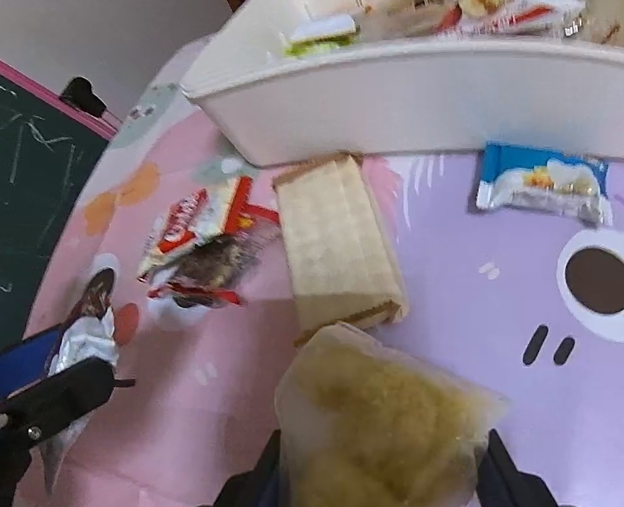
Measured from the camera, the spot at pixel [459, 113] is 21.0 centimetres away.
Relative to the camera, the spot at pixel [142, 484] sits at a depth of 20.3 centimetres.
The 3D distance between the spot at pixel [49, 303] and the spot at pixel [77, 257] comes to 5.4 centimetres.
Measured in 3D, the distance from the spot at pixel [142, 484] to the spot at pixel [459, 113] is 28.9 centimetres.
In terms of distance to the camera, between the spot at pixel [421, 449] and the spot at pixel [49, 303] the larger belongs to the spot at pixel [49, 303].
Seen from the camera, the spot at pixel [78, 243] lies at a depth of 36.5 centimetres.
